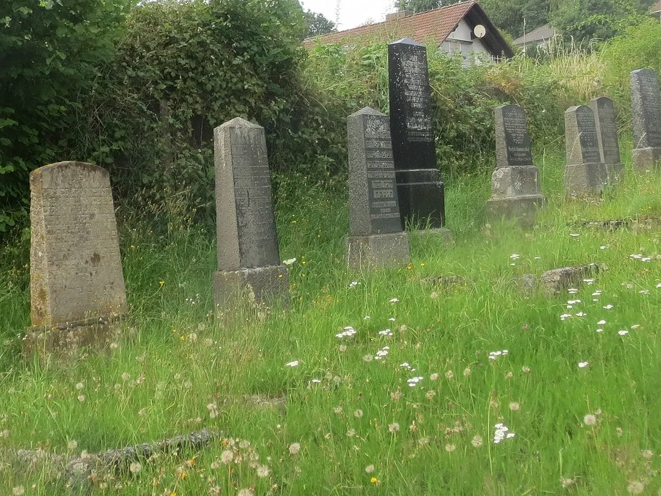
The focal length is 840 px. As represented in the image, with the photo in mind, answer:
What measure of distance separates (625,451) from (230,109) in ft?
29.9

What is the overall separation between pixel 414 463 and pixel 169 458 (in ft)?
3.65

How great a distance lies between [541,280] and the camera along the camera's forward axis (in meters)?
6.33

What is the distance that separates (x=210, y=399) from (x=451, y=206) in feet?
27.2

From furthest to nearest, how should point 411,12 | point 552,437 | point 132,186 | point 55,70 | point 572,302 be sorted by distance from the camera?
point 411,12, point 132,186, point 55,70, point 572,302, point 552,437

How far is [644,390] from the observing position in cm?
397

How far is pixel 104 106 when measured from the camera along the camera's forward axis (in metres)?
10.7

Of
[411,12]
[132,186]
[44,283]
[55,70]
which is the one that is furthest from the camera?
[411,12]

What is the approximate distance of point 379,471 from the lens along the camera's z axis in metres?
3.59

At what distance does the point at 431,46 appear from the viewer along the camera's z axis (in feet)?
60.4

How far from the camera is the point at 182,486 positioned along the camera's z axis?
3542 mm

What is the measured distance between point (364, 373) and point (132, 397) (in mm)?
1390

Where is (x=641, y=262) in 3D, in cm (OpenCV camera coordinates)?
(256, 12, 674)

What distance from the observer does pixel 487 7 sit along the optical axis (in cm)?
5834

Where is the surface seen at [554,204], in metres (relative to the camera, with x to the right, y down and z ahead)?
(3.28, -0.64, 12.07)

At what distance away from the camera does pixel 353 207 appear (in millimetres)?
9562

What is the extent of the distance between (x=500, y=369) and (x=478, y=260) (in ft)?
12.4

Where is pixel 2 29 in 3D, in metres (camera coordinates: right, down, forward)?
(-3.00, -2.01, 7.95)

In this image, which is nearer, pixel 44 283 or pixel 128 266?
pixel 44 283

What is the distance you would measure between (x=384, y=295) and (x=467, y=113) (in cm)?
1010

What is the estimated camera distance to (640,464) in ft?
10.5

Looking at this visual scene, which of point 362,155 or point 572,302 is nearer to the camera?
point 572,302

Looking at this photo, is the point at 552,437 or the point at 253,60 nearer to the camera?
the point at 552,437
